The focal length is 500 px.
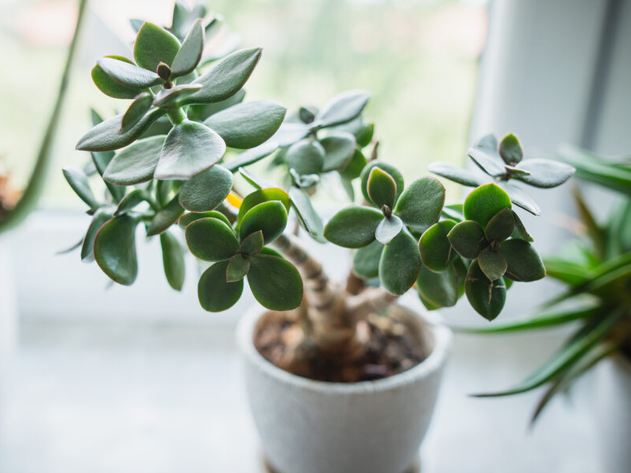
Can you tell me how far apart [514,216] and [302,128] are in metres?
0.17

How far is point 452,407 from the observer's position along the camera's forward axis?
0.67 metres

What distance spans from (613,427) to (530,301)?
0.91ft

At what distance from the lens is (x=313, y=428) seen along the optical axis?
1.37 feet

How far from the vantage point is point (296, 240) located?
400 mm

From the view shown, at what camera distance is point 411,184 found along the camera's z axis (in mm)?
301

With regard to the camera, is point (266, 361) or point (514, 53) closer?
point (266, 361)

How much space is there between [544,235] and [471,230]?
0.53 m

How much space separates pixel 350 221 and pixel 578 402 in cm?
55

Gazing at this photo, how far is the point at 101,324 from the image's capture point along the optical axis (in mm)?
799

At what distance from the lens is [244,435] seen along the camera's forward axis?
2.01 ft

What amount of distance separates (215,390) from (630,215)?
558 mm

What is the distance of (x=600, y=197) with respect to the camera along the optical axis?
740 mm

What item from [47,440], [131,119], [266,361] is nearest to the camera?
[131,119]

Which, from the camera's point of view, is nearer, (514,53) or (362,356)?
(362,356)

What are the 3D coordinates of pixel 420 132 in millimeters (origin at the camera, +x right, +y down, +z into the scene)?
(167, -166, 808)

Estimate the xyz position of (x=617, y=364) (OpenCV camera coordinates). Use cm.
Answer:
(29, 12, 50)

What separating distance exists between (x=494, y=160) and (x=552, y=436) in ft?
1.51

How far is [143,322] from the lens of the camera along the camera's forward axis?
2.65ft

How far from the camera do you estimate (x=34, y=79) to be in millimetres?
776

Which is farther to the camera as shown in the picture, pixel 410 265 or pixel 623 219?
pixel 623 219

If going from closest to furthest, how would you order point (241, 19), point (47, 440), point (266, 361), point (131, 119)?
point (131, 119)
point (266, 361)
point (47, 440)
point (241, 19)

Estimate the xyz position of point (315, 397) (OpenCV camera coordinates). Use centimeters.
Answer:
(0, 13, 40)
